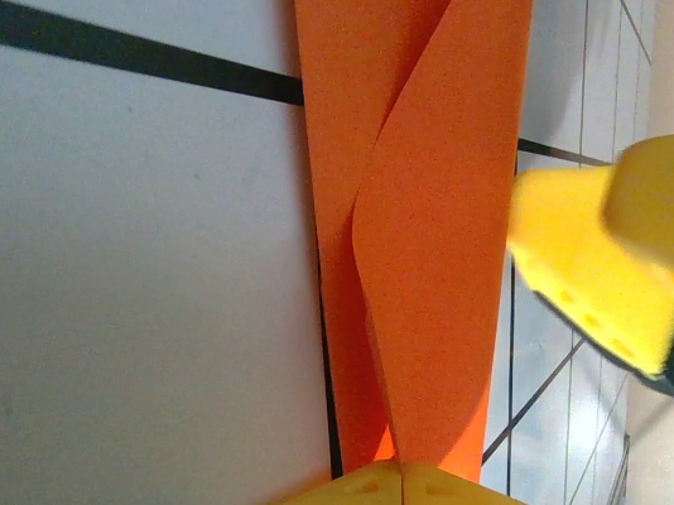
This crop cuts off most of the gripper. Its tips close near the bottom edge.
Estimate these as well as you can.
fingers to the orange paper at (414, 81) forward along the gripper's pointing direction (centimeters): 3.3
